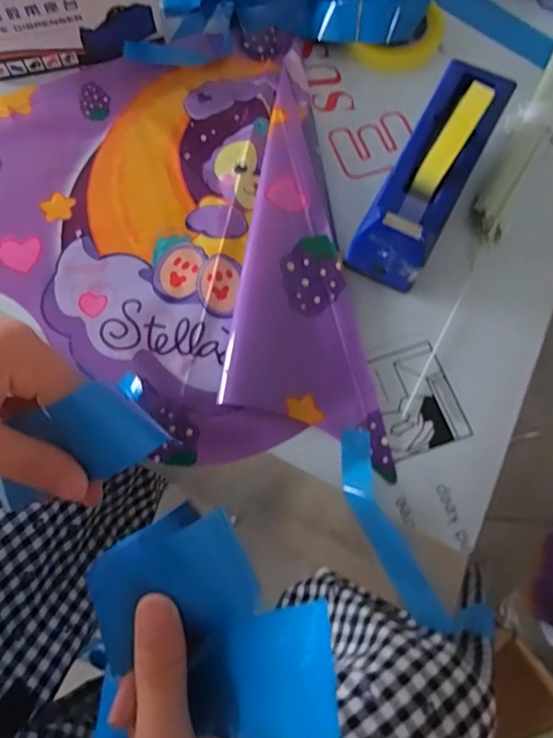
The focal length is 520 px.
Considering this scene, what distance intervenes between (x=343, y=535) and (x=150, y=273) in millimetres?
304

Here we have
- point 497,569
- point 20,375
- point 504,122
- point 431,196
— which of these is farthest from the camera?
point 497,569

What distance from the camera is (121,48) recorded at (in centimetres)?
54.3

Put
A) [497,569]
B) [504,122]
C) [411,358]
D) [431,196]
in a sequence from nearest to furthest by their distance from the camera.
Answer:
[431,196] → [411,358] → [504,122] → [497,569]

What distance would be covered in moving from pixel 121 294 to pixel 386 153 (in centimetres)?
32.5

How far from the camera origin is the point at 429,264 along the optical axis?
523 millimetres

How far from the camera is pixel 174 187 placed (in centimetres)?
53.8

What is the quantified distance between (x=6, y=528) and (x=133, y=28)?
0.531m

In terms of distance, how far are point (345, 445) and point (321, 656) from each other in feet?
0.985

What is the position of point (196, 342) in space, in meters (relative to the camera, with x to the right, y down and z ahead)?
(-0.079, -0.028, 0.497)

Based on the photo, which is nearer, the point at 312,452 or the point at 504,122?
the point at 312,452

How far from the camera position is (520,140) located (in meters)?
0.555

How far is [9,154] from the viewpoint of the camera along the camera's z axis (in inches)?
21.13

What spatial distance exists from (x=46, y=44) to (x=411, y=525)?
618 millimetres

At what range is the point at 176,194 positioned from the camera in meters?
0.536

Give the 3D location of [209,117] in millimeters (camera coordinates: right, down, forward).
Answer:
(-78, -290, 562)

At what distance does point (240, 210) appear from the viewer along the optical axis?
53.3 cm

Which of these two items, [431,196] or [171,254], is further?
[171,254]

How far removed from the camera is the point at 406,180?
45.9 cm

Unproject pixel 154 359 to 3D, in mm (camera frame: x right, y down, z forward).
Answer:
(-119, -11, 490)

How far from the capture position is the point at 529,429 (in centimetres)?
99.5

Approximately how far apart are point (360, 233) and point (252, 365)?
157mm

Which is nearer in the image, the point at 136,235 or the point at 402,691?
the point at 402,691
